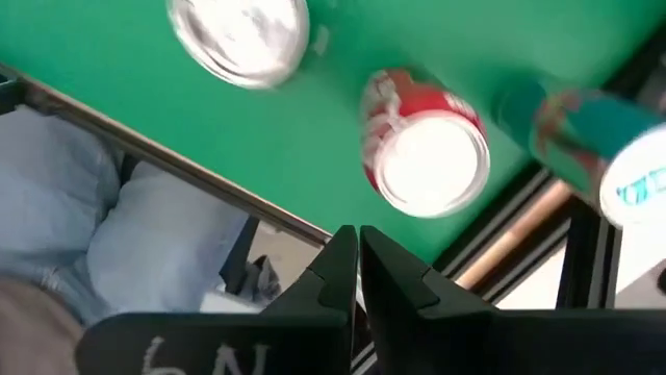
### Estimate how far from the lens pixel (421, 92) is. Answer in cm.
17.1 cm.

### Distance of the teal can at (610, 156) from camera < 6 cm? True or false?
False.

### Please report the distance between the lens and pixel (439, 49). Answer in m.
0.252 m.

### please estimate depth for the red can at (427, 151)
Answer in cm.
16.1 cm.

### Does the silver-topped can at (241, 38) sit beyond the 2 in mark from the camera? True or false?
True.

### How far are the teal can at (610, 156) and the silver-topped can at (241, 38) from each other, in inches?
6.7 in.

